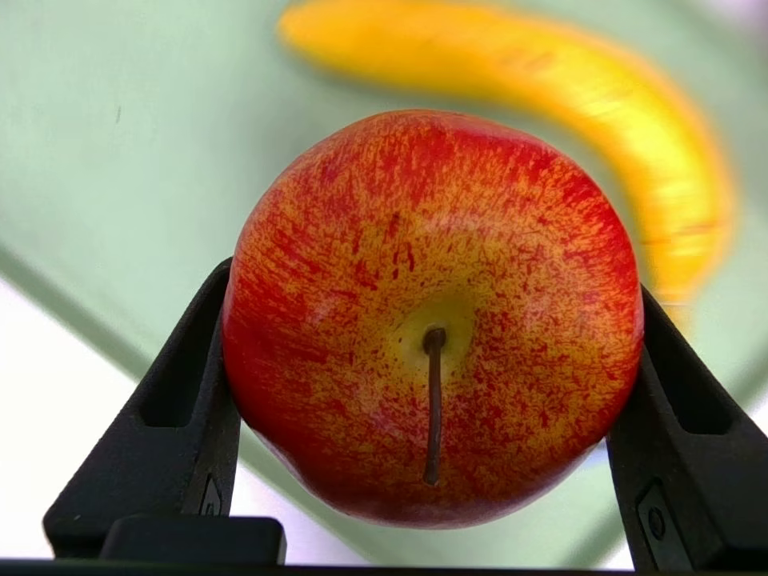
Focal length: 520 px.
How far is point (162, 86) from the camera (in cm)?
22.4
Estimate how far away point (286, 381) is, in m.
0.078
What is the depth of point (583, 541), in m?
0.242
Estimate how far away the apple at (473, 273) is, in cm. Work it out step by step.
Actual size ≈ 6.6 cm
Endpoints: (284, 463), (580, 168)
Apparent size = √((580 − 284)² + (463 − 168)²) = 418 px
Depth = focal length × actual size / apparent size = 520 × 6.6 / 418 = 8.2 cm
